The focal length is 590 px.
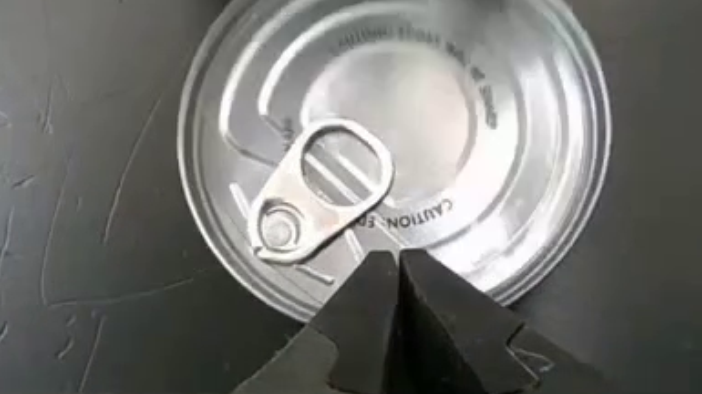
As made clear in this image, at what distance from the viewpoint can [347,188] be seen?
12.1cm

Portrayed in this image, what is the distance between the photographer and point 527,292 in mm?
137

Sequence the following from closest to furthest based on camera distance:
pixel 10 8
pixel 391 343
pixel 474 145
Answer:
pixel 391 343
pixel 474 145
pixel 10 8

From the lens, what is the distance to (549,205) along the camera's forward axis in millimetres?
120

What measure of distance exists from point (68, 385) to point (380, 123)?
10.2cm

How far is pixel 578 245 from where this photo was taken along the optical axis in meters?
0.14

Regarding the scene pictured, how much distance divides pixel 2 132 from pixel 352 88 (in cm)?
11.4

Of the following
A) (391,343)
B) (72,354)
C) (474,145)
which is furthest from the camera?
(72,354)

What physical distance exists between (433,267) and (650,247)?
2.64 inches

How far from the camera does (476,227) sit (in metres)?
0.12

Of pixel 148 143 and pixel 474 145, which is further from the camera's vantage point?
pixel 148 143

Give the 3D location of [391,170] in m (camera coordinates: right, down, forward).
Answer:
(0.008, -0.006, 0.122)

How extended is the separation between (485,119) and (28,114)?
0.14 meters

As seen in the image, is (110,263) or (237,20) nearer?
(237,20)

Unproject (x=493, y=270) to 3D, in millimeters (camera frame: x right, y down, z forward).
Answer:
(28, 14, 117)

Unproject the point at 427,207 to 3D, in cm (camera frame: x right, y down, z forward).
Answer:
(1.6, 0.2, 12.0)

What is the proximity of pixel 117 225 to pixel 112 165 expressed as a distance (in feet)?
0.06

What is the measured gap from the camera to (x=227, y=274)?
0.492ft

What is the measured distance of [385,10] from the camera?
0.430ft

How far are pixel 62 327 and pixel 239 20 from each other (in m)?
0.09

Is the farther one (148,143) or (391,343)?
(148,143)

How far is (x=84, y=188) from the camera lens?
16.4 cm

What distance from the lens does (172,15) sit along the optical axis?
0.18m
